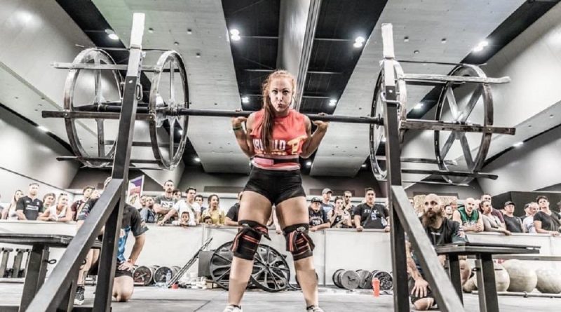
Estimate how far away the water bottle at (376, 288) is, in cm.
483.2
